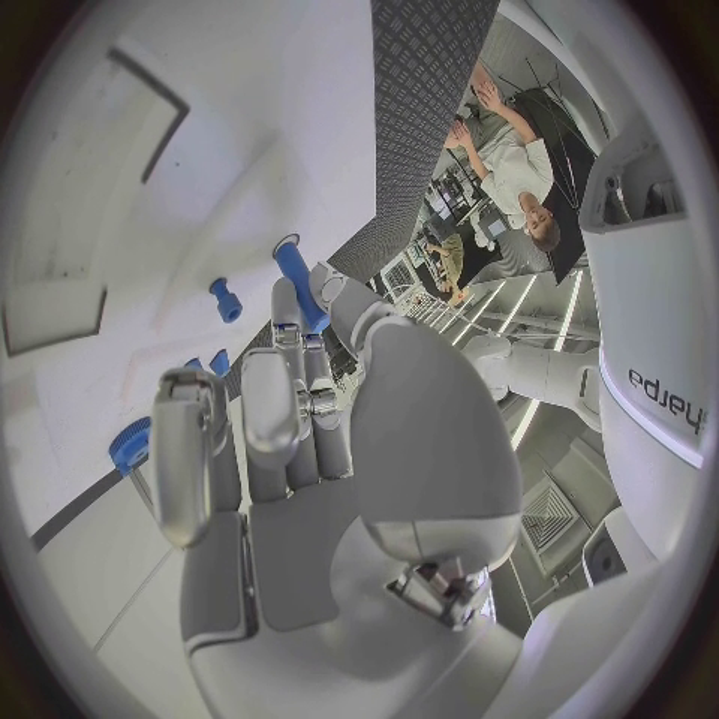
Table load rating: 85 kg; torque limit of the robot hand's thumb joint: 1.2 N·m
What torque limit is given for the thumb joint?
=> 1.2 N·m
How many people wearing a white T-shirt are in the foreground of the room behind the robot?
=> One
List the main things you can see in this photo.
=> Robot hand, blue parts, white table, people, ceiling lights
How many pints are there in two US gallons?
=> There are 16 US pints in two US gallons.
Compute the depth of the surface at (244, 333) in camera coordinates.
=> The distance from the camera to the surface at (244, 333) is 0.201 metres.
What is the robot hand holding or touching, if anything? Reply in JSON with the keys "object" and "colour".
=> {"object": "cylindrical part", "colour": "blue"}
